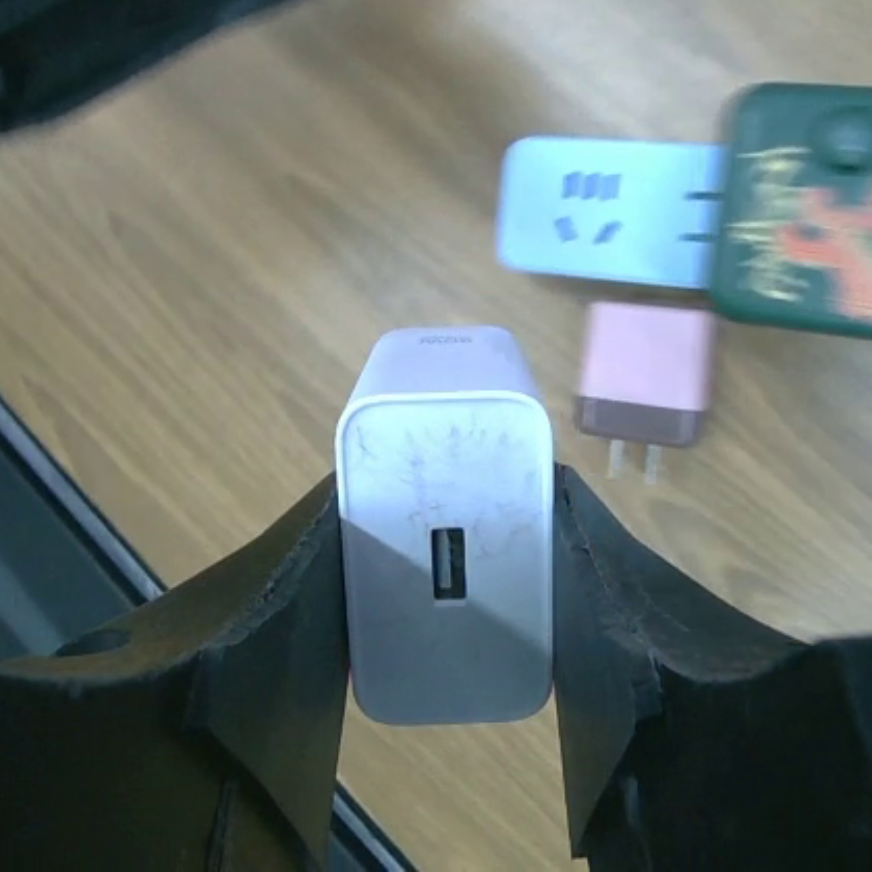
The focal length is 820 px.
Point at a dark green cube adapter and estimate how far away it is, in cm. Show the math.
Location: (846, 177)
Edge pixels: (835, 333), (859, 89)
Size in pixels = √((859 − 835)² + (333 − 89)²) = 245 px
Real size ≈ 5.5 cm
Depth = focal length × real size ÷ size in pixels = 820 × 5.5 ÷ 245 = 18.4 cm
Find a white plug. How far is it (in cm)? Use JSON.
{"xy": [445, 434], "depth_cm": 11.9}
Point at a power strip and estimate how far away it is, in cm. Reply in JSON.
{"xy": [592, 208], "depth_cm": 26.2}
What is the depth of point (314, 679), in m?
0.10
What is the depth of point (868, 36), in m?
0.26
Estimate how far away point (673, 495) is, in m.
0.29
